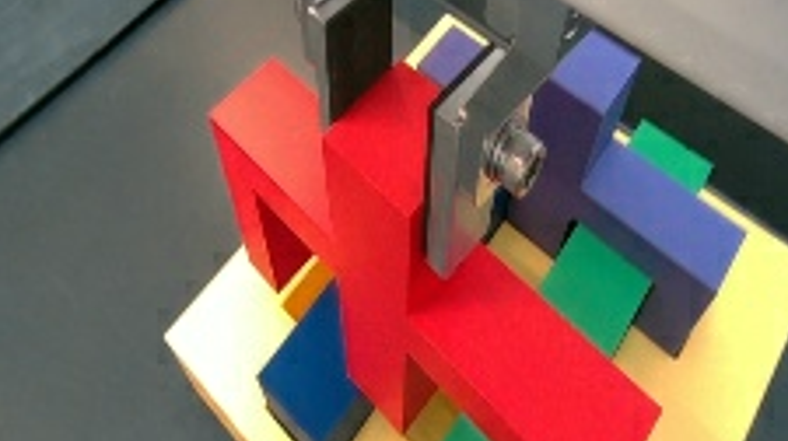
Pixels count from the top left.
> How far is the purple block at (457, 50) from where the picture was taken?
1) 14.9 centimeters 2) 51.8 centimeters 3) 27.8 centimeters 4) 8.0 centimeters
3)
